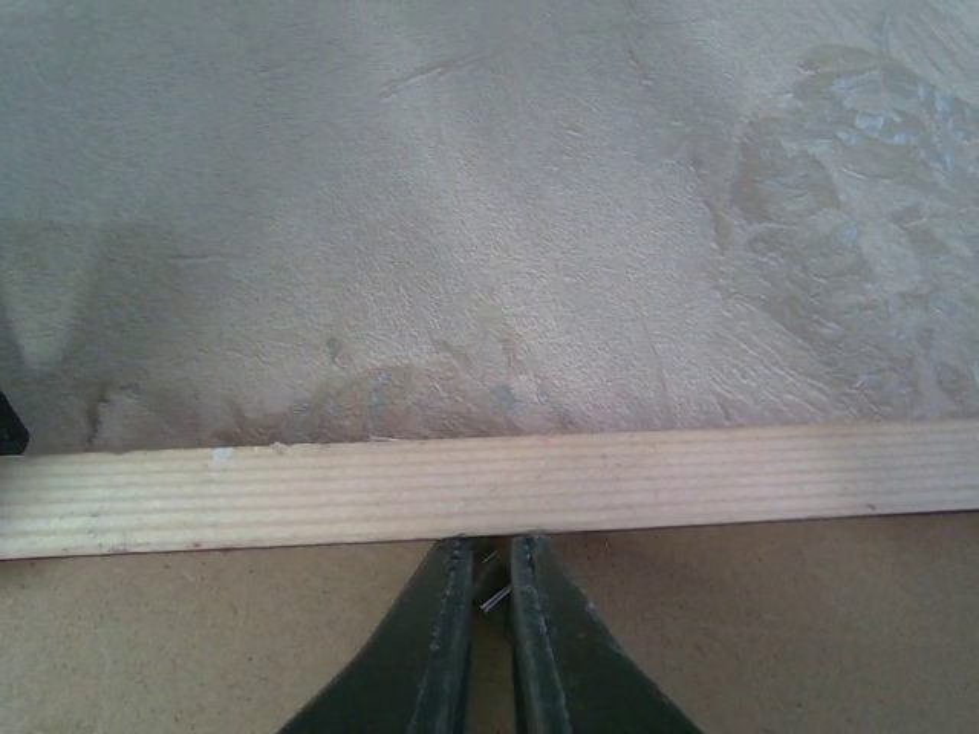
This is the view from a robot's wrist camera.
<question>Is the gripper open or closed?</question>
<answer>Nearly closed, with a narrow gap</answer>
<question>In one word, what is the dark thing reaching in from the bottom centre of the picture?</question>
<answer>Gripper</answer>
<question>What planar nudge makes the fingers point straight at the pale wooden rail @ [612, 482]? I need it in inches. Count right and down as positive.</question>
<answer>0.7, -0.6</answer>
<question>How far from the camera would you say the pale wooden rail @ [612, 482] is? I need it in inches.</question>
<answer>3.6</answer>
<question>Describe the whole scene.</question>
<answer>A pale strip of wood with visible grain runs across the whole view, slightly tilted. Above it is a greyish, textured surface with shiny, uneven patches, and below it is a plain brown surface. Two dark gripper fingers come up from the bottom with their tips close together near the wood.</answer>
